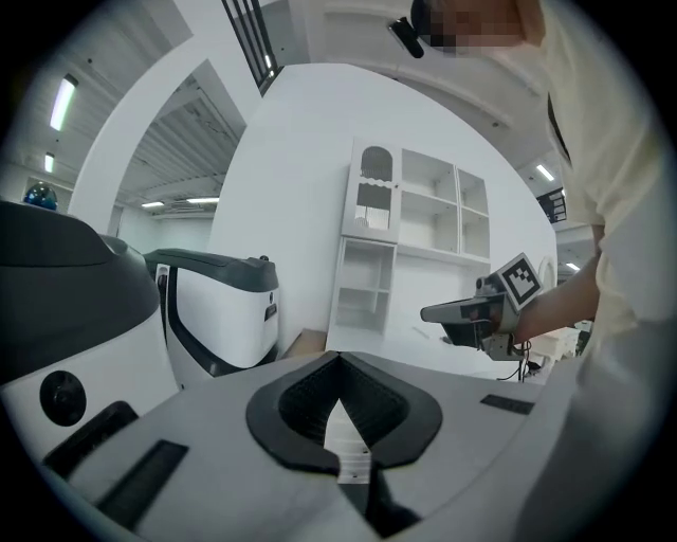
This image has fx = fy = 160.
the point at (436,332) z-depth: 92.0 cm
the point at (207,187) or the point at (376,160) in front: the point at (376,160)
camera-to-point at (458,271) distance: 106.9 cm
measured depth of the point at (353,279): 105.3 cm
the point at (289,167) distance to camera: 108.1 cm
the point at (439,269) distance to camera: 106.7 cm
